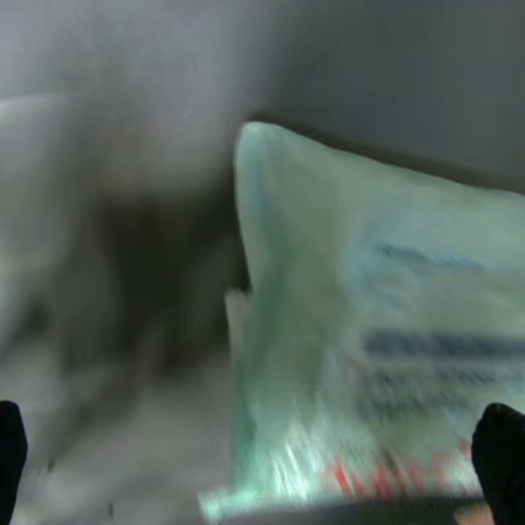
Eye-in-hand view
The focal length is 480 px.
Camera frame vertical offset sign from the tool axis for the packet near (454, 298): up
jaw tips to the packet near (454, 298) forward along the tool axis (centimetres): 0.8
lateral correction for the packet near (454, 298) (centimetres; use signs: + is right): +4.1
